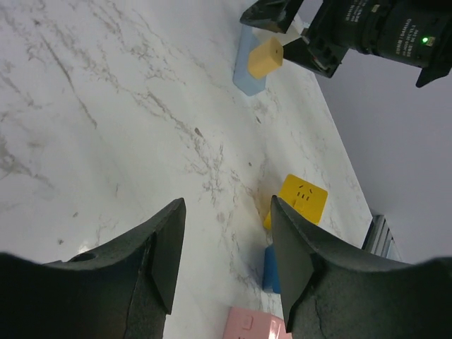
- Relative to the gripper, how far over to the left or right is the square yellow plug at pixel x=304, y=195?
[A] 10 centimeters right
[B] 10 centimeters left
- A
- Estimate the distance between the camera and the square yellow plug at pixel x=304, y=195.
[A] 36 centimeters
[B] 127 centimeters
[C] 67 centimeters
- A
